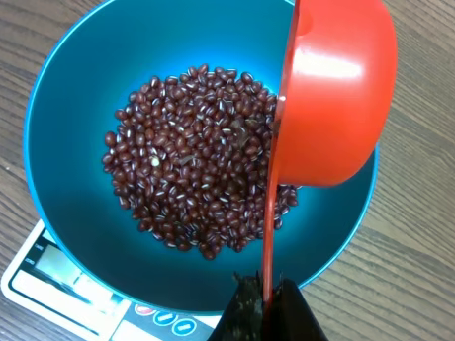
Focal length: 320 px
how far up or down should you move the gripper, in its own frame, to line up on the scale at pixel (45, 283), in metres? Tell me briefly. Move the gripper 0.079 metres down.
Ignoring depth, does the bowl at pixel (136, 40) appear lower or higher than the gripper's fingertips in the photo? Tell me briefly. In the photo, the bowl at pixel (136, 40) appears higher than the gripper's fingertips.
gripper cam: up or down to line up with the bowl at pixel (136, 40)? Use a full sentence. In my own camera frame, to point at the bowl at pixel (136, 40) I have to go up.
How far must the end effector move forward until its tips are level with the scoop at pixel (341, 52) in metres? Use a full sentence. Looking down the gripper's axis, the fingertips are behind the scoop at pixel (341, 52) by 0.021 metres.
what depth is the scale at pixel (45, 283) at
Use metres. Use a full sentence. The distance from the camera to the scale at pixel (45, 283) is 0.208 metres.
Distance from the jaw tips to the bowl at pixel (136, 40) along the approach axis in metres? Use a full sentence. Moving straight along its axis, the tool tip reaches the level of the bowl at pixel (136, 40) after 0.121 metres.
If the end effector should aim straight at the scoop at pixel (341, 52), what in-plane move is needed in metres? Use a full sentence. The end effector points straight at the scoop at pixel (341, 52) after shifting 0.018 metres right and 0.066 metres up.
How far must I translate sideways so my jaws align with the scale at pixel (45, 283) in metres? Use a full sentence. Measured sideways from the fingers, the position of the scale at pixel (45, 283) is 0.152 metres left.
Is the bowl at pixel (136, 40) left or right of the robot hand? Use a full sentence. In this image, the bowl at pixel (136, 40) sits on the gripper's left.
